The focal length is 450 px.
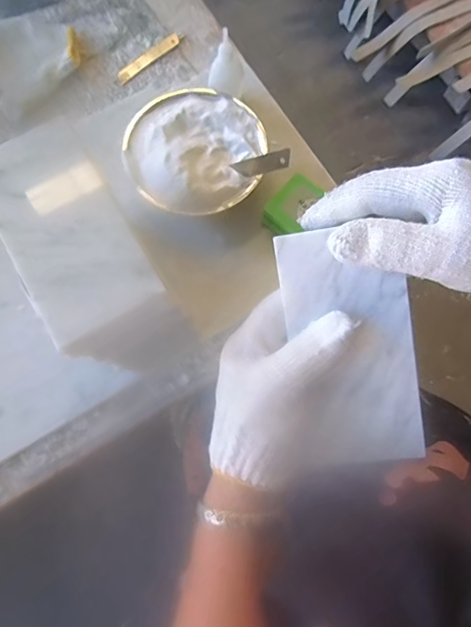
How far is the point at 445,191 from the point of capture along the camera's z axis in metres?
0.236

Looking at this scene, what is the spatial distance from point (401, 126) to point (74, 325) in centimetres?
167.8

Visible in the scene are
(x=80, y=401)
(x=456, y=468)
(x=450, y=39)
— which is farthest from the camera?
(x=450, y=39)

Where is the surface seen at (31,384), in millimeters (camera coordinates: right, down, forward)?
(-204, 71, 450)

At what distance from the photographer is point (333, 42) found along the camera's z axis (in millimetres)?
1541

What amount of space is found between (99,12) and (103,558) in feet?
3.521

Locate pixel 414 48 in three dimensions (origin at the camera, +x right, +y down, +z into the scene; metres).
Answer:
(0.612, -0.905, 1.532)

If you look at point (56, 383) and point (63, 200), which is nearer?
point (63, 200)

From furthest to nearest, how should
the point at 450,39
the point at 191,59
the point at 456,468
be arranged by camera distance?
the point at 450,39 > the point at 191,59 > the point at 456,468

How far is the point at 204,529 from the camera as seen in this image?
28.3 centimetres

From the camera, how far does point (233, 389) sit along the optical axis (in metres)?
0.280

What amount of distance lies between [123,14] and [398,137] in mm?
1266

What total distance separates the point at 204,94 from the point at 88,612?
112.2cm

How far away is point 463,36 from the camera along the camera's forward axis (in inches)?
55.81

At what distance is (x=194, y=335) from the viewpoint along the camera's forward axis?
462mm

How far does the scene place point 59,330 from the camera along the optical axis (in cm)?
28.3

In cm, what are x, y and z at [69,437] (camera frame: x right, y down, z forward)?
(-16.4, 12.3, 44.5)

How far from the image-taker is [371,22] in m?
1.471

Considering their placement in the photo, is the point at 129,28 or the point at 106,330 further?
the point at 129,28

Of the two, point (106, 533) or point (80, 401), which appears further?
point (106, 533)

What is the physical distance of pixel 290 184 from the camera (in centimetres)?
45.7

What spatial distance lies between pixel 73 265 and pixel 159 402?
210 mm

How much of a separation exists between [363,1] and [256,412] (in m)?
1.633
